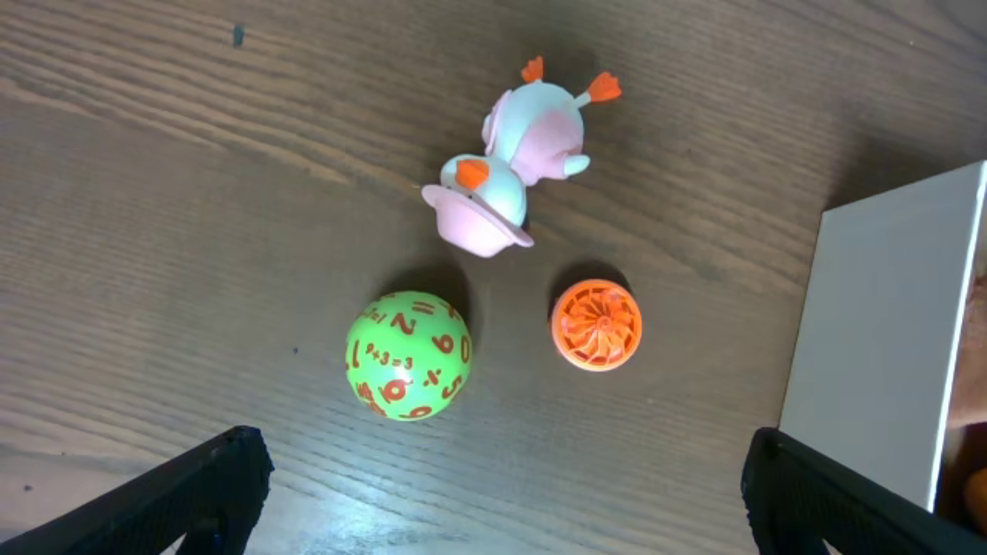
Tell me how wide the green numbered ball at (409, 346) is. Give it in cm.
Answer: Roughly 6.0 centimeters.
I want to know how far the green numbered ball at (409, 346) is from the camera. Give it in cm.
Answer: Roughly 23.1 centimeters.
